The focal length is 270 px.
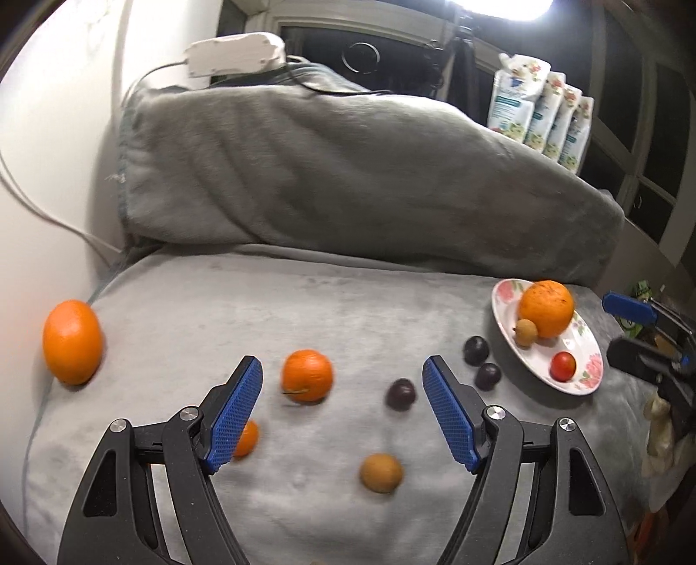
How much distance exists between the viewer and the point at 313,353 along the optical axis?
180 mm

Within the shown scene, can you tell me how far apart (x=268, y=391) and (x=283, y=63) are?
0.312m

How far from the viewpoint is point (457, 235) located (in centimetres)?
30.2

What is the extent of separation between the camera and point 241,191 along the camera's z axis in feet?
0.863

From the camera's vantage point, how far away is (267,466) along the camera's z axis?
0.137 meters

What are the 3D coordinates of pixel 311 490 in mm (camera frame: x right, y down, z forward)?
(-19, 123, 129)

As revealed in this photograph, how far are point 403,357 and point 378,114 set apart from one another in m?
0.228

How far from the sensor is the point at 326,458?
14.8 cm

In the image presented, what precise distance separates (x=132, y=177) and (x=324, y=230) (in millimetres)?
233

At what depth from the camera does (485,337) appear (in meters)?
0.251

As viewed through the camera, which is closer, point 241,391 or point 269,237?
point 241,391

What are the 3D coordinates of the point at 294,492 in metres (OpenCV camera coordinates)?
(-0.029, 0.124, 0.126)

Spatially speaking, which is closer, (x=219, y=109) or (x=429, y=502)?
(x=429, y=502)

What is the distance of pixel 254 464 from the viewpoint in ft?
0.446

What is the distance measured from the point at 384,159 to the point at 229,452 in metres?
0.262

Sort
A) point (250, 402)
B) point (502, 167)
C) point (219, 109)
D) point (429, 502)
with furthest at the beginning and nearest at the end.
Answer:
point (502, 167) > point (219, 109) > point (429, 502) > point (250, 402)

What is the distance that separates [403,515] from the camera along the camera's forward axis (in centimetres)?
11.9
